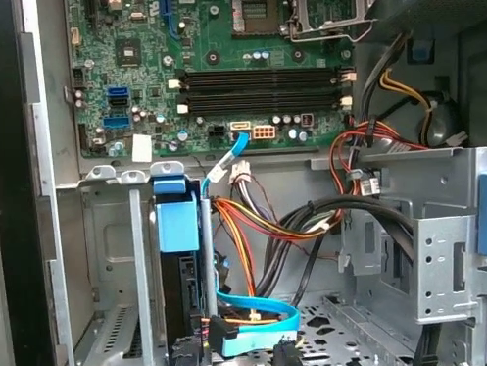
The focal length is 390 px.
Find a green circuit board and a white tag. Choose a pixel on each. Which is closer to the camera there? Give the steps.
Green circuit board: at (128, 50), depth ≈ 32.7 cm
White tag: at (142, 142), depth ≈ 28.7 cm
Comparison: 28.7 < 32.7
Closer: white tag
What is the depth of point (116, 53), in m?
0.326
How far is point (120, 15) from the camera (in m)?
0.324
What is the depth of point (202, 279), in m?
0.221
